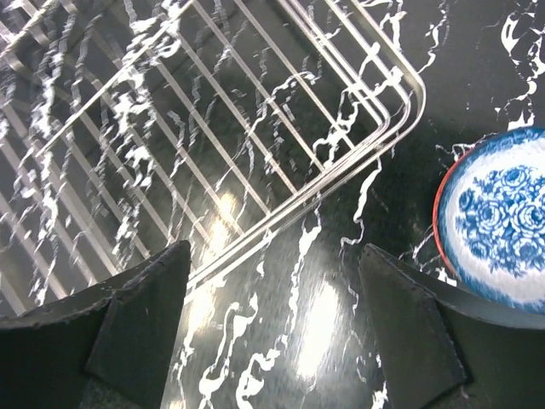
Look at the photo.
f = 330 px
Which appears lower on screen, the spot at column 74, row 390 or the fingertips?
the spot at column 74, row 390
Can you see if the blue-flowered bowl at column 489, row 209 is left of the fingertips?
no
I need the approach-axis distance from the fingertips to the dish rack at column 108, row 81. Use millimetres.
242
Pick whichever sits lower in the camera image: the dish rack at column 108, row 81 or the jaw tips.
the jaw tips
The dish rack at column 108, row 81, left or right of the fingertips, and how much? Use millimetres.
left: 172
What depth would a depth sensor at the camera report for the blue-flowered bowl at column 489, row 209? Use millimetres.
250
